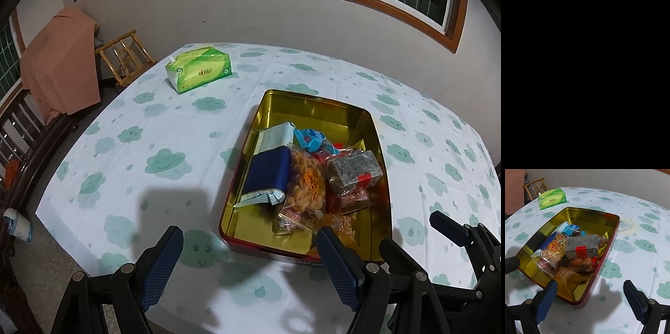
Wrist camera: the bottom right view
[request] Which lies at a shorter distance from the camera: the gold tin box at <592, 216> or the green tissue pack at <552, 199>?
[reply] It's the gold tin box.
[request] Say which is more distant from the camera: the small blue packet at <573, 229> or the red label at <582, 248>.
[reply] The farther one is the small blue packet.
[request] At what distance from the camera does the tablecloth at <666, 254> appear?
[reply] It's roughly 22 cm from the lens.
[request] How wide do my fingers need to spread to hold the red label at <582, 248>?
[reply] roughly 2 cm
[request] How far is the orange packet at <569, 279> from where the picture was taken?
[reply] Roughly 17 cm from the viewpoint.
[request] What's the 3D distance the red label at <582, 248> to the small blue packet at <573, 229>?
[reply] 7 cm
